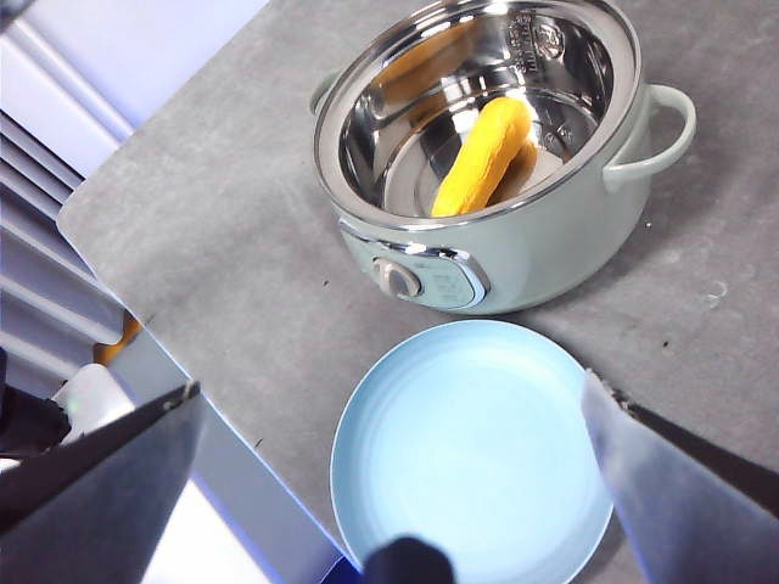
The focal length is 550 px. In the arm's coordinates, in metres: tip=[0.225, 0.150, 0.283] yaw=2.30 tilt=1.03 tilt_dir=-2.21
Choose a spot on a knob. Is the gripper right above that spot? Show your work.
Knob: at (396, 280)
Going straight down, the gripper lands at: (532, 572)
Offset right in the picture ≈ -0.061 m
Offset up in the picture ≈ 0.176 m
Picture right, in the arm's axes = (cos(yaw), sin(yaw)) = (cos(2.30), sin(2.30)) = (-0.666, 0.746)
Picture up, in the arm's axes = (-sin(yaw), cos(yaw)) = (-0.746, -0.666)
Move = offset right × picture right + offset up × picture up = -0.061 × (-0.666, 0.746) + 0.176 × (-0.746, -0.666) = (-0.091, -0.163) m
Goal = tip + move = (0.225, 0.150) + (-0.091, -0.163) = (0.134, -0.013) m
Distance to move = √((-0.091)² + (-0.163)²) = 0.187 m
Lined up (within 0.02 m)? 0.187 ≥ 0.02, so no
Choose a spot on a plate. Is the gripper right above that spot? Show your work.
Plate: at (464, 455)
Going straight down, the gripper lands at: (532, 572)
Offset right in the picture ≈ -0.037 m
Offset up in the picture ≈ 0.076 m
Picture right, in the arm's axes = (cos(yaw), sin(yaw)) = (cos(2.30), sin(2.30)) = (-0.666, 0.746)
Picture up, in the arm's axes = (-sin(yaw), cos(yaw)) = (-0.746, -0.666)
Move = offset right × picture right + offset up × picture up = -0.037 × (-0.666, 0.746) + 0.076 × (-0.746, -0.666) = (-0.032, -0.078) m
Goal = tip + move = (0.225, 0.150) + (-0.032, -0.078) = (0.193, 0.072) m
Distance to move = √((-0.032)² + (-0.078)²) = 0.084 m
Lined up (within 0.02 m)? 0.084 ≥ 0.02, so no
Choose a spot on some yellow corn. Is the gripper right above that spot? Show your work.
Yellow corn: at (496, 139)
Going straight down, the gripper lands at: (532, 572)
Offset right in the picture ≈ 0.024 m (measured in the arm's xy plane; from this camera angle, the point appears left of the landing spot)
Offset up in the picture ≈ 0.282 m
Picture right, in the arm's axes = (cos(yaw), sin(yaw)) = (cos(2.30), sin(2.30)) = (-0.666, 0.746)
Picture up, in the arm's axes = (-sin(yaw), cos(yaw)) = (-0.746, -0.666)
Move = offset right × picture right + offset up × picture up = 0.024 × (-0.666, 0.746) + 0.282 × (-0.746, -0.666) = (-0.226, -0.170) m
Goal = tip + move = (0.225, 0.150) + (-0.226, -0.170) = (-0.001, -0.020) m
Distance to move = √((-0.226)² + (-0.170)²) = 0.283 m
Lined up (within 0.02 m)? 0.283 ≥ 0.02, so no
